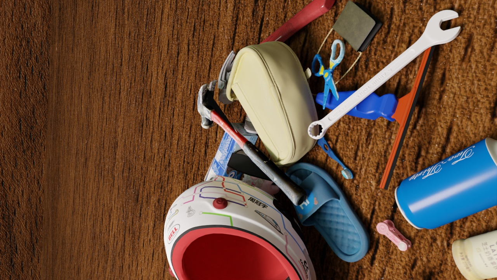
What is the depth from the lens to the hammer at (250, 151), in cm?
71.7
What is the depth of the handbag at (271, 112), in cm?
69.3
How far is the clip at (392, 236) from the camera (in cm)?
57.2
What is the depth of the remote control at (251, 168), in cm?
77.4
